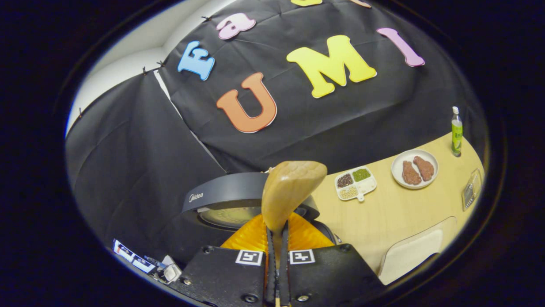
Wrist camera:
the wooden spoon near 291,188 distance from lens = 3 in
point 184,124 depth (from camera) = 27 in
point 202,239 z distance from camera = 35 in
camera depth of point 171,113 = 25 in
